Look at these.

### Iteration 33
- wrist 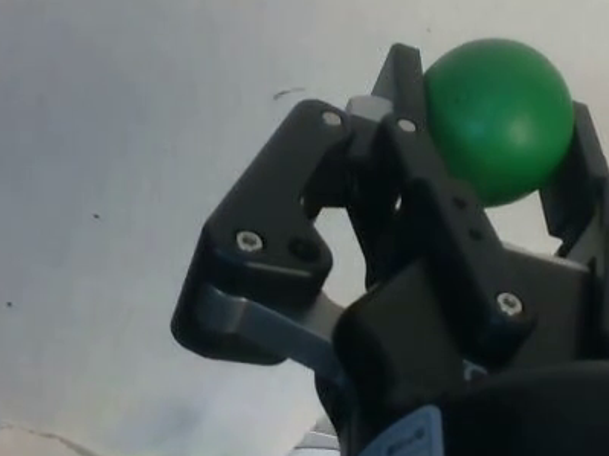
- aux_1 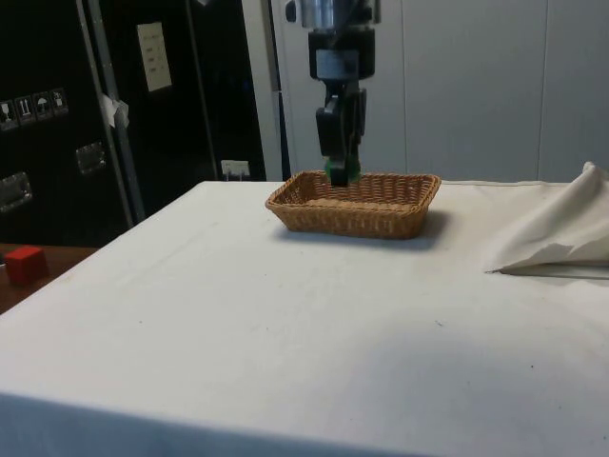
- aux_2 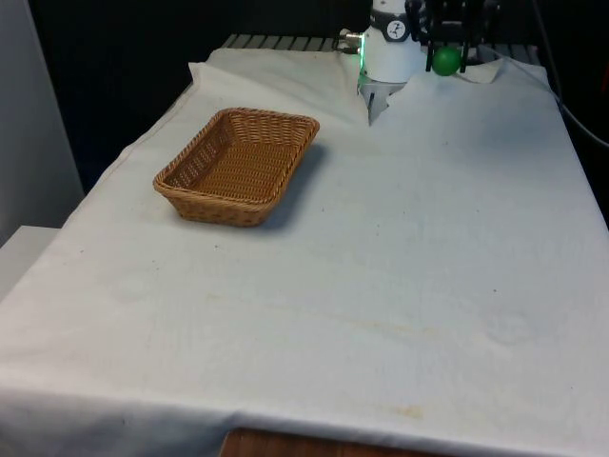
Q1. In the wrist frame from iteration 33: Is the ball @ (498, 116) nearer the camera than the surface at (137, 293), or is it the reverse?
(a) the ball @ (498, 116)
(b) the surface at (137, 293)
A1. a


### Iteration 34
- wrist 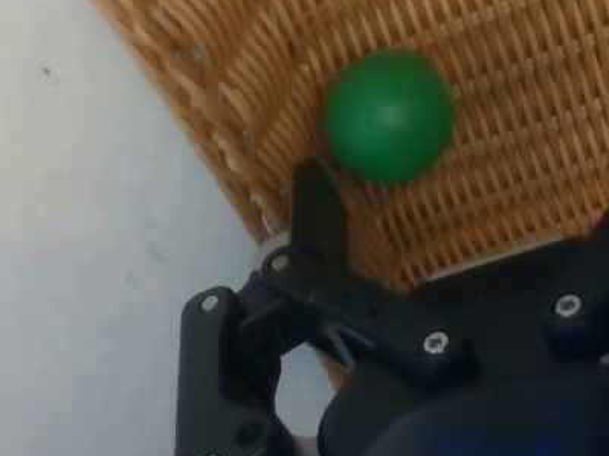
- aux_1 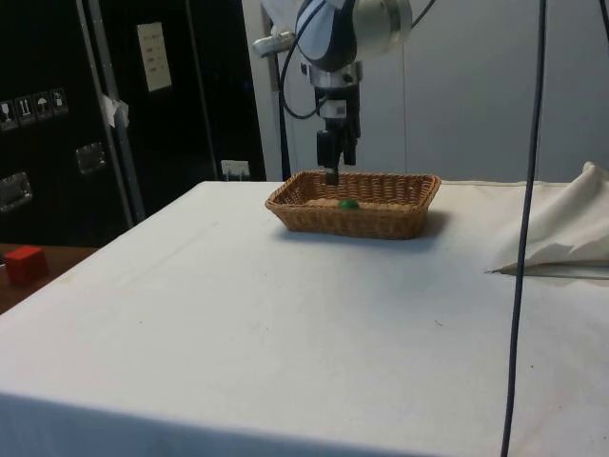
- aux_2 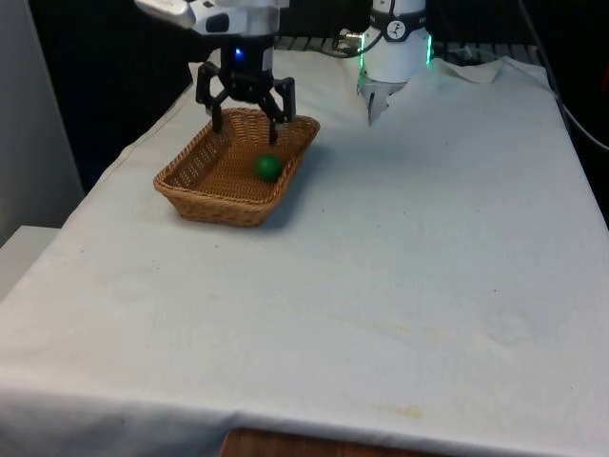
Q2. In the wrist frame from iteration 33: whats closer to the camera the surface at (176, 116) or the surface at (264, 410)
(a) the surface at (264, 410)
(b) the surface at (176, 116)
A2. b

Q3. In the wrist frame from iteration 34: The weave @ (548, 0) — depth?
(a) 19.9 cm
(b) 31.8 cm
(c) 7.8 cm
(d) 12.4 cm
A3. b

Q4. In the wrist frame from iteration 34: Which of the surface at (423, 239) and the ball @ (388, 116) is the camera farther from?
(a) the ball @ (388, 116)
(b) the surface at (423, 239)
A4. b

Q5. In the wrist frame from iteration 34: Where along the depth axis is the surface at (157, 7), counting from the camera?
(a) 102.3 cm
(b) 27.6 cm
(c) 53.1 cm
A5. b

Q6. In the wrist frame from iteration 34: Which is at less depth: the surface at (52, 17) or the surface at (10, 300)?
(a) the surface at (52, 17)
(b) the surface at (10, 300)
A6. a

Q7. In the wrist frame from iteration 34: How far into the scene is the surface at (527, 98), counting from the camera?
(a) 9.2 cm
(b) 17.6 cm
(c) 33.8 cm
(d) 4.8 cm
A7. c

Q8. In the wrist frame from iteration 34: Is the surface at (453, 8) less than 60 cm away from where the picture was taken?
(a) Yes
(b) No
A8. a

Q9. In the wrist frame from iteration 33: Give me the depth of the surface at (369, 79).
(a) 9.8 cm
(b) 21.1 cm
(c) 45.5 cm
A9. c

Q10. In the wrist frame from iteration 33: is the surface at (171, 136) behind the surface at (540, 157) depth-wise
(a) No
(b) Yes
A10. b

